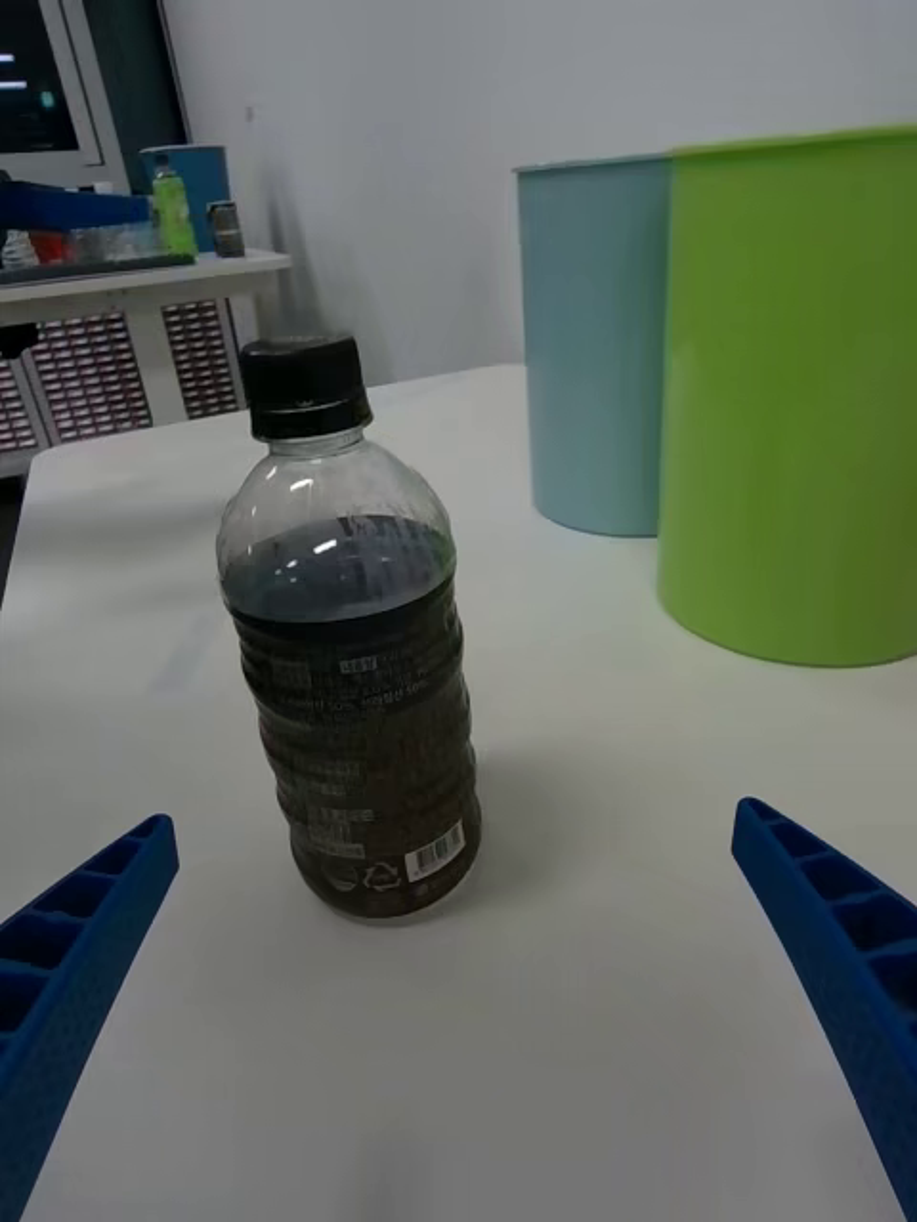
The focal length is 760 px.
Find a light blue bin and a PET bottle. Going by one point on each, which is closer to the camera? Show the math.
Light blue bin: at (593, 338), depth ≈ 44.8 cm
PET bottle: at (360, 705), depth ≈ 20.7 cm
Comparison: 20.7 < 44.8
Closer to the camera: PET bottle
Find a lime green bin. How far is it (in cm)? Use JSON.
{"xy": [788, 394], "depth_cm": 30.9}
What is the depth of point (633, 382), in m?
0.447
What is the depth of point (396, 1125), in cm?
19.8
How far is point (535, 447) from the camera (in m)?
0.531
